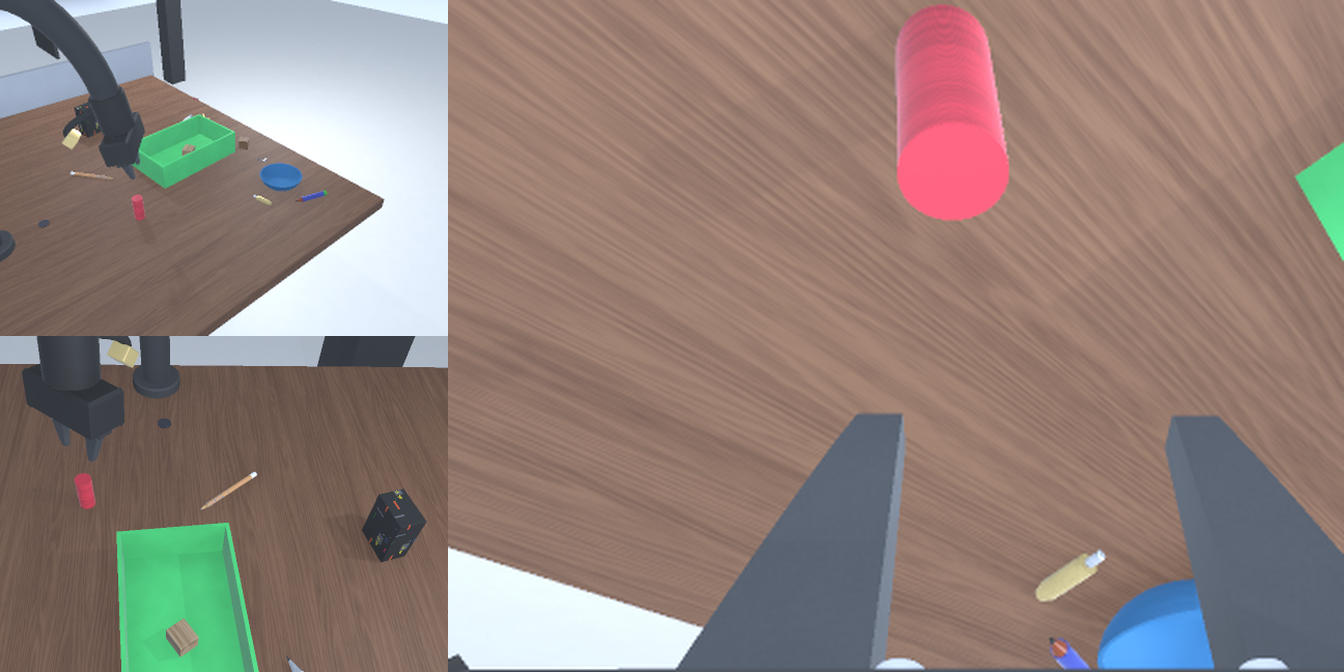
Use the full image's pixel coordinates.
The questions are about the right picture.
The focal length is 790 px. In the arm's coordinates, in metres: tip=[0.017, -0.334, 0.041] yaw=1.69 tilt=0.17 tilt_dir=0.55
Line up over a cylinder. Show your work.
Cylinder: at (948, 116)
Spot straight below the gripper: (1000, 190)
Gap right in the image ≈ -0.011 m
Gap up in the image ≈ 0.016 m
Image right, in the arm's axes = (cos(yaw), sin(yaw)) = (cos(1.69), sin(1.69)) = (-0.119, 0.993)
Image up, in the arm's axes = (-sin(yaw), cos(yaw)) = (-0.993, -0.119)
Move = gap right · image right + gap up · image up = -0.011 · (-0.119, 0.993) + 0.016 · (-0.993, -0.119) = (-0.015, -0.013) m
New position = tip + move = (0.017, -0.334) + (-0.015, -0.013) = (0.002, -0.347) m
Length of the move = √((-0.015)² + (-0.013)²) = 0.01985 m
Already lined up (within 0.02 m)? 0.01985 < 0.02, so yes
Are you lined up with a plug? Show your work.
Plug: at (1069, 577)
Spot straight below the gripper: (1000, 190)
Gap right in the image ≈ 0.046 m
Gap up in the image ≈ -0.276 m
Image right, in the arm's axes = (cos(yaw), sin(yaw)) = (cos(1.69), sin(1.69)) = (-0.119, 0.993)
Image up, in the arm's axes = (-sin(yaw), cos(yaw)) = (-0.993, -0.119)
Move = gap right · image right + gap up · image up = 0.046 · (-0.119, 0.993) + (-0.276) · (-0.993, -0.119) = (0.269, 0.079) m
New position = tip + move = (0.017, -0.334) + (0.269, 0.079) = (0.286, -0.255) m
Length of the move = √(0.269² + 0.079²) = 0.280 m
Lined up (within 0.02 m)? 0.280 ≥ 0.02, so no
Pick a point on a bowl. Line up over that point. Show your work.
Bowl: at (1162, 636)
Spot straight below the gripper: (1000, 190)
Gap right in the image ≈ 0.113 m
Gap up in the image ≈ -0.365 m
Image right, in the arm's axes = (cos(yaw), sin(yaw)) = (cos(1.69), sin(1.69)) = (-0.119, 0.993)
Image up, in the arm's axes = (-sin(yaw), cos(yaw)) = (-0.993, -0.119)
Move = gap right · image right + gap up · image up = 0.113 · (-0.119, 0.993) + (-0.365) · (-0.993, -0.119) = (0.349, 0.156) m
New position = tip + move = (0.017, -0.334) + (0.349, 0.156) = (0.366, -0.178) m
Length of the move = √(0.349² + 0.156²) = 0.382 m
Already lined up (within 0.02 m)? 0.382 ≥ 0.02, so no
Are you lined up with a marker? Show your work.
Marker: at (1064, 654)
Spot straight below the gripper: (1000, 190)
Gap right in the image ≈ 0.053 m
Gap up in the image ≈ -0.375 m
Image right, in the arm's axes = (cos(yaw), sin(yaw)) = (cos(1.69), sin(1.69)) = (-0.119, 0.993)
Image up, in the arm's axes = (-sin(yaw), cos(yaw)) = (-0.993, -0.119)
Move = gap right · image right + gap up · image up = 0.053 · (-0.119, 0.993) + (-0.375) · (-0.993, -0.119) = (0.366, 0.097) m
New position = tip + move = (0.017, -0.334) + (0.366, 0.097) = (0.383, -0.237) m
Length of the move = √(0.366² + 0.097²) = 0.379 m
Lined up (within 0.02 m)? 0.379 ≥ 0.02, so no
